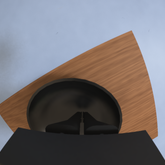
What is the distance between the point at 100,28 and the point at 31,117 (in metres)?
0.146

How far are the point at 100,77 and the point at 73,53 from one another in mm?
45

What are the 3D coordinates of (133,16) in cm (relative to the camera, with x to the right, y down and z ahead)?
(6.9, -8.8, 11.0)

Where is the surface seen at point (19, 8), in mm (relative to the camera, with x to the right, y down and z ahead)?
(-90, -108, 107)

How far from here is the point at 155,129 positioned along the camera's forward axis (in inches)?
6.24

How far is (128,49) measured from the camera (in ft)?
0.402

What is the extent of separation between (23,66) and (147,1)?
20.3cm

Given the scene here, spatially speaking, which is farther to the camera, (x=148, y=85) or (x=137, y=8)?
(x=148, y=85)

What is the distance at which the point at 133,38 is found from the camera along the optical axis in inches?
4.67

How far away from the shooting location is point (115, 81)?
13.4cm

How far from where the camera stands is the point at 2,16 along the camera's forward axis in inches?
4.25

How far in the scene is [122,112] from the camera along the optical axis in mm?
147

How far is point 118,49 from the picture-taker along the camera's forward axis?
0.123 meters

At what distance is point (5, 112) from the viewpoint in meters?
0.152

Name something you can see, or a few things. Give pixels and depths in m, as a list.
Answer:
- bowl (70,101): 0.138 m

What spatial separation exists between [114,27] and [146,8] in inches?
2.56

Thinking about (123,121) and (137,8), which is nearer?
(137,8)
